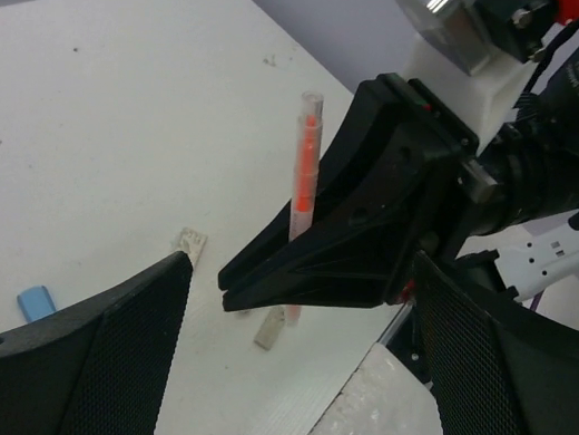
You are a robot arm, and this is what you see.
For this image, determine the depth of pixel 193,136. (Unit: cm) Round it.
63 cm
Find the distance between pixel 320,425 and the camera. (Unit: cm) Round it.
49 cm
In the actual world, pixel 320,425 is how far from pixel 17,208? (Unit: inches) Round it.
16 in
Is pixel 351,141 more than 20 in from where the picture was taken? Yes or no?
no
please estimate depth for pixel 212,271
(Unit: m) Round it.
0.54 m
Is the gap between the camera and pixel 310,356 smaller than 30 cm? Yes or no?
no
